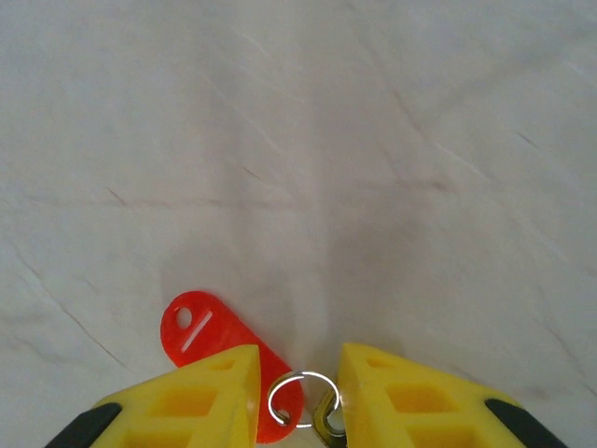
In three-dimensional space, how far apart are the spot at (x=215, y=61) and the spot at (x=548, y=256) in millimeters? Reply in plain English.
The distance is about 107 millimetres.
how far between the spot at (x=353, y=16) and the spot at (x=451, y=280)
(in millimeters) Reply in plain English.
Around 78 millimetres.
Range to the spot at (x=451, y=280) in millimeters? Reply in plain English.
Depth: 91 millimetres.
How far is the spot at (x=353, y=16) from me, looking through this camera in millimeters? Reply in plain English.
About 105 millimetres from the camera.
